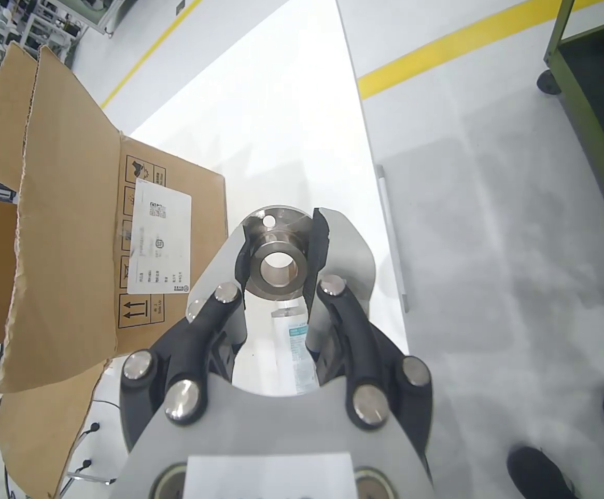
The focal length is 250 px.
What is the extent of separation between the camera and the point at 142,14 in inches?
84.13

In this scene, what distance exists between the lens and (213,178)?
367 mm

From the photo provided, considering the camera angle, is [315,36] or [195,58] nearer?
[315,36]

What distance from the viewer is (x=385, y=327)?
9.67 inches

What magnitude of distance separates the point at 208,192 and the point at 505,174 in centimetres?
81.1

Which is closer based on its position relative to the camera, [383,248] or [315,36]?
[383,248]

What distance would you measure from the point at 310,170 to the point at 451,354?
72.4cm

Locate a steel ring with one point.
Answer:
(255,272)

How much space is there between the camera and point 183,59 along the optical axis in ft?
5.389

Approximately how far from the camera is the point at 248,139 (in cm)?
38.2

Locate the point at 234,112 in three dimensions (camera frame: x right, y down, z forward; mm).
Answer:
(-119, -235, 406)

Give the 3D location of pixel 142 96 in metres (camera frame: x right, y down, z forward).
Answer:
(-1.377, -1.310, 1.909)

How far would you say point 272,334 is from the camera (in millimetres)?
311

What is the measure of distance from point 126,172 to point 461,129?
0.907m

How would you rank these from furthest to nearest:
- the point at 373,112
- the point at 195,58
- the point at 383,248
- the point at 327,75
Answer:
the point at 195,58 → the point at 373,112 → the point at 327,75 → the point at 383,248

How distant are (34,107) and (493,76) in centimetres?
106.4

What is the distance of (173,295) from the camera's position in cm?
28.2

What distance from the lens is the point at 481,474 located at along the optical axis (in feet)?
2.225
